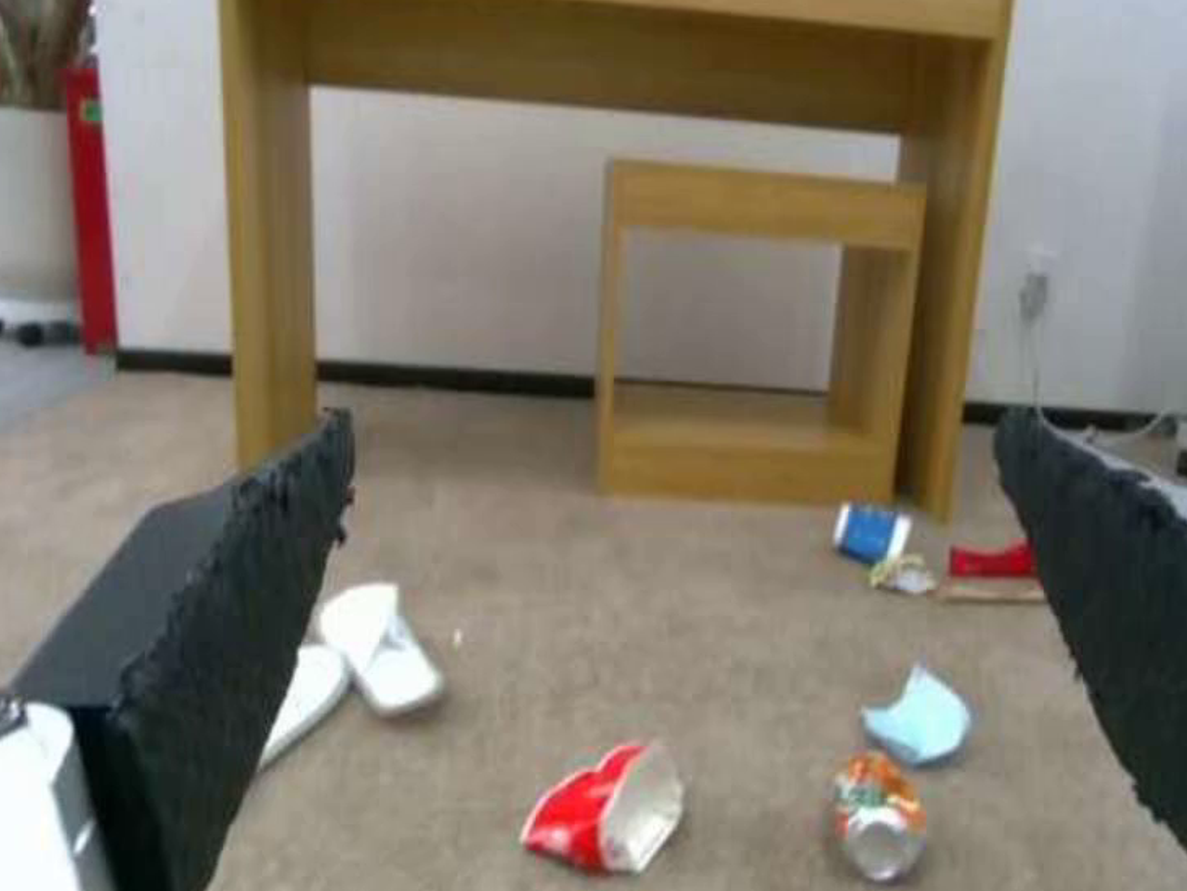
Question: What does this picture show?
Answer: It shows a robot gripper's view of a carpeted floor strewn with discarded items and white slippers, with wooden furniture against a white wall behind.

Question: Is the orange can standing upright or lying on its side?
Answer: The orange can is lying on its side.

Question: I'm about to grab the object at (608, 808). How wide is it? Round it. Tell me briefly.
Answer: I'd put it at 13 centimetres.

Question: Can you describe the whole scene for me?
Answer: Two dark gripper fingers frame a view of a beige carpet scattered with litter and other items, including a crushed red paper cup, an orange can, a light blue item and a pair of white slippers. Behind them, a wooden desk-like piece of furniture stands near a white wall with a smaller open wooden frame beneath it. A tall red object and a large pale planter are visible at the left.

